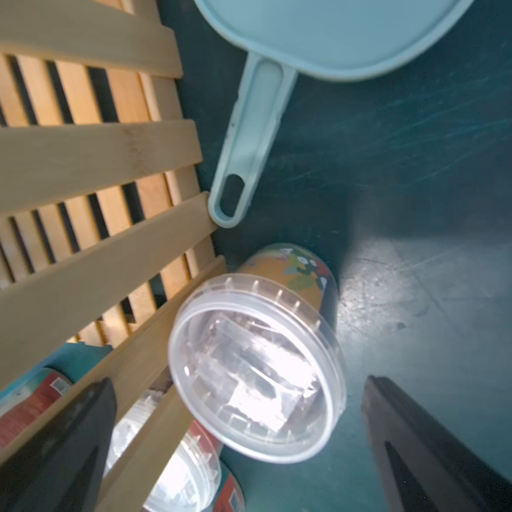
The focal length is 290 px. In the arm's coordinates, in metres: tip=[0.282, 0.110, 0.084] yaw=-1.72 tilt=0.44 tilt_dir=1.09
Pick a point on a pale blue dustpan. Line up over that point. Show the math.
Pale blue dustpan: pixel (328, 27)
Where the gripper would land: (294, 288)
Gap right in the picture ≈ 0.007 m
Gap up in the picture ≈ 0.113 m
Picture right, in the arm's axes = (cos(yaw), sin(yaw)) = (cos(-1.72), sin(-1.72)) = (-0.149, -0.989)
Picture up, in the arm's axes = (-sin(yaw), cos(yaw)) = (0.989, -0.149)
Move = gap right × picture right + gap up × picture up = 0.007 × (-0.149, -0.989) + 0.113 × (0.989, -0.149) = (0.111, -0.024) m
Target = tip + move = (0.282, 0.110) + (0.111, -0.024) = (0.393, 0.086) m
Length of the move = √(0.111² + (-0.024)²) = 0.114 m
Lined up before moving (within 0.02 m)? 0.114 ≥ 0.02, so no
